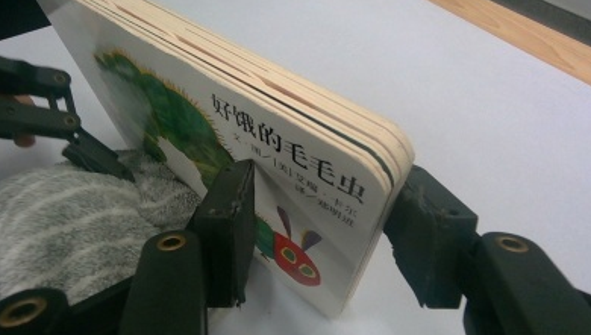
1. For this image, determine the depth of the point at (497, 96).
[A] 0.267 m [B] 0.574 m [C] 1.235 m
[A] 0.267 m
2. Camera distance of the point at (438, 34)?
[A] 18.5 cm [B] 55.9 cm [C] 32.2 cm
[C] 32.2 cm
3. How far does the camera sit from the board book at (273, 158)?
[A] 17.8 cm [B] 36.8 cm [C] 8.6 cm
[C] 8.6 cm
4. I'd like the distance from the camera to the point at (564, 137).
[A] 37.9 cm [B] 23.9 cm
[B] 23.9 cm
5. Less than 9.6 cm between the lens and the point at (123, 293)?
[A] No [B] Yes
[B] Yes
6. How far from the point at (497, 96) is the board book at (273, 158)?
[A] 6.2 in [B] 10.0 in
[B] 10.0 in
